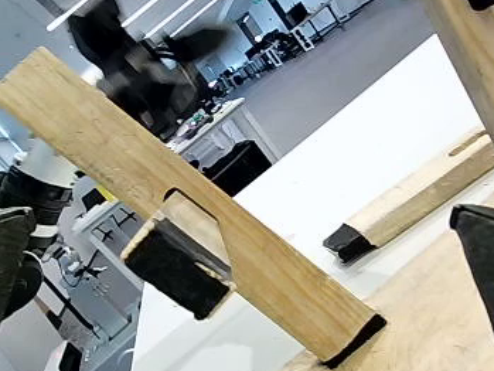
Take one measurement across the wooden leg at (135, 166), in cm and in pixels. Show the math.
True size: about 23.1 cm
Edges: (13, 69), (359, 343)
Apparent size = sqrt((359 - 13)^2 + (343 - 69)^2) = 441 px
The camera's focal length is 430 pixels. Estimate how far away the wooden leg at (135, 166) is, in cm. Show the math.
Depth = focal length * true size / apparent size = 430 * 23.1 / 441 = 22.5 cm
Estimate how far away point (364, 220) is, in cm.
34.6
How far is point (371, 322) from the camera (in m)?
0.229
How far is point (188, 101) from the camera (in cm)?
39.4
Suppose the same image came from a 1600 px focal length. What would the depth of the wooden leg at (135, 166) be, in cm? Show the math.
Depth = focal length * true size / apparent size = 1600 * 23.1 / 441 = 83.8 cm
